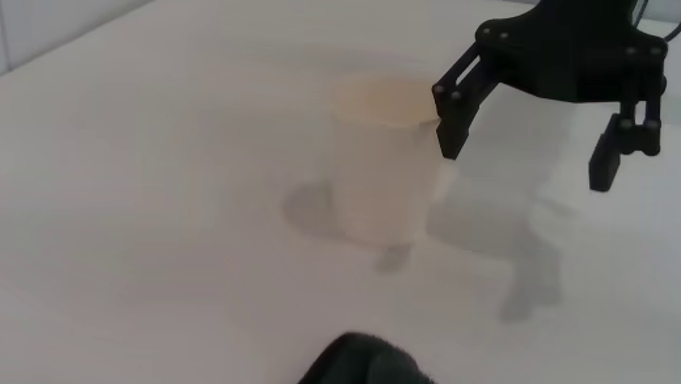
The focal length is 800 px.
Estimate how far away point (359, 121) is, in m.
0.397
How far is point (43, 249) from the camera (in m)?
0.427
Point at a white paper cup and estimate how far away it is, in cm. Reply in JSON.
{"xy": [389, 165], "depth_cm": 40.8}
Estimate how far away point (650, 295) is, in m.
0.413
